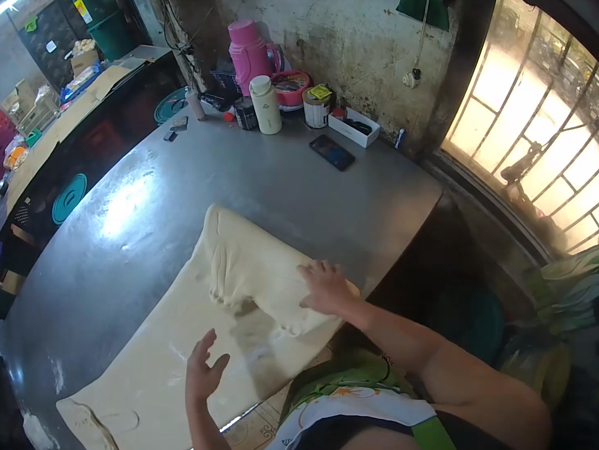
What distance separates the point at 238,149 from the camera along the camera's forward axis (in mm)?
933

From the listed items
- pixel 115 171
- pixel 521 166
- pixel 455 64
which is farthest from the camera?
pixel 115 171

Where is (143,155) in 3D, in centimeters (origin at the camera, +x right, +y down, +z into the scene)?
(-69.9, -31.6, 94.1)

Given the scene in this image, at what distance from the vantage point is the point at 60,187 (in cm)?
133.3

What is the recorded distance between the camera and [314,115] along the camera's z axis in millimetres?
878

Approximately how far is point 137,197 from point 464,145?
192.2 centimetres

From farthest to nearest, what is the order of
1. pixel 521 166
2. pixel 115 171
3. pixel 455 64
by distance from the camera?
1. pixel 115 171
2. pixel 521 166
3. pixel 455 64

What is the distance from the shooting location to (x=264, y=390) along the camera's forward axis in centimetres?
53.8

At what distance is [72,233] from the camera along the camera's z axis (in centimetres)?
78.7

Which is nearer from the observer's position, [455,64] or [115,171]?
[455,64]

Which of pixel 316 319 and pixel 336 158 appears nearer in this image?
pixel 316 319

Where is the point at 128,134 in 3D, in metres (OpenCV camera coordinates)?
(-1.357, -0.738, 1.568)

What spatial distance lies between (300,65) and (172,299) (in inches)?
38.35

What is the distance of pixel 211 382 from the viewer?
0.399 meters

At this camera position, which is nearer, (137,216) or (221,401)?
(221,401)

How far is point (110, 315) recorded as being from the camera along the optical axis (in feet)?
2.134

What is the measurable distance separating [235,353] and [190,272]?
0.269 meters

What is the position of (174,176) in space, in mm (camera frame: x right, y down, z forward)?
(-489, -192, 882)

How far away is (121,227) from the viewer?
0.797 m

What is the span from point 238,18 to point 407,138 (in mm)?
892

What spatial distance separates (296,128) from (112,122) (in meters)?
1.583

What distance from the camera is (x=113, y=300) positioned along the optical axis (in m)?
0.672

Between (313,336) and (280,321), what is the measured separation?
9.1 cm
